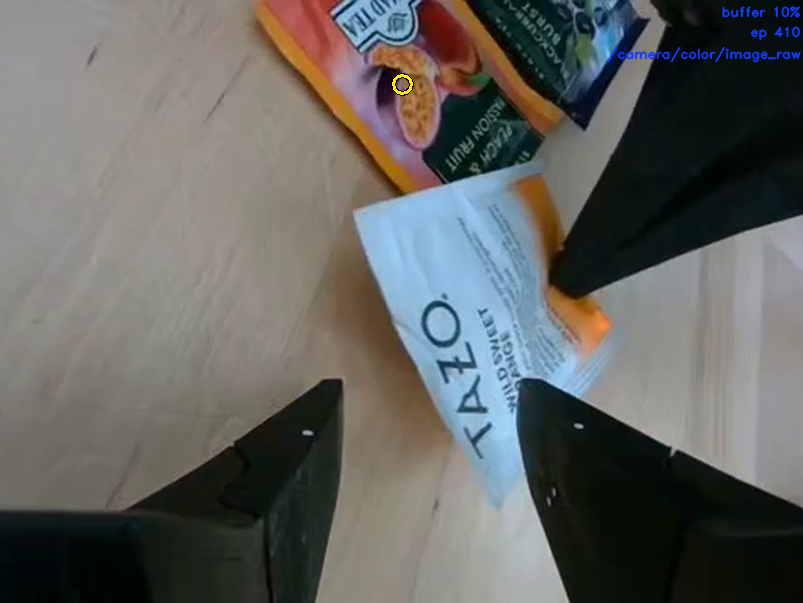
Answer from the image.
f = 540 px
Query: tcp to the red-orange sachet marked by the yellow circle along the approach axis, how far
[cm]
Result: 5.2 cm
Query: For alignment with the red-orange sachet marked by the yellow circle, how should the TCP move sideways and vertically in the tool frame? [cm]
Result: Left 0.1 cm / up 6.1 cm
